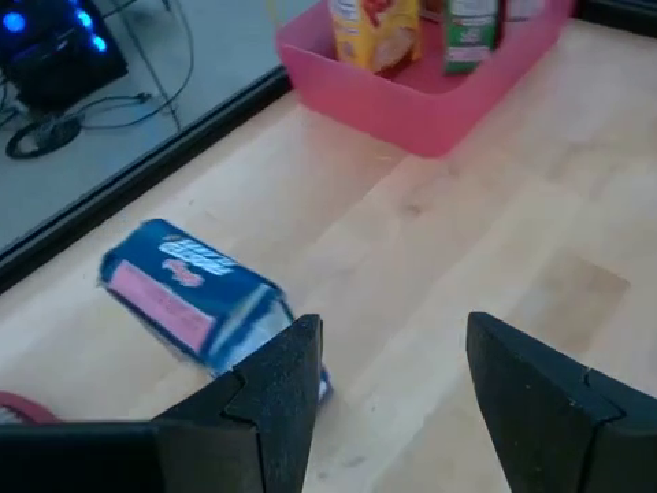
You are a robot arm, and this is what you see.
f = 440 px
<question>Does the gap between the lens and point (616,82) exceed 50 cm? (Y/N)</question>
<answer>N</answer>
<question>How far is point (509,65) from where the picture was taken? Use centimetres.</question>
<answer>Maybe 36.2 cm.</answer>
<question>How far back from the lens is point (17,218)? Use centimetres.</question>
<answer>About 174.0 cm from the camera.</answer>
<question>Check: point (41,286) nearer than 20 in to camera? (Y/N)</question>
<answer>Y</answer>
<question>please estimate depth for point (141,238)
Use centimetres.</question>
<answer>Its depth is about 19.1 cm.</answer>
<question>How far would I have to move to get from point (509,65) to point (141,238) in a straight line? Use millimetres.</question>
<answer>approx 323 mm</answer>
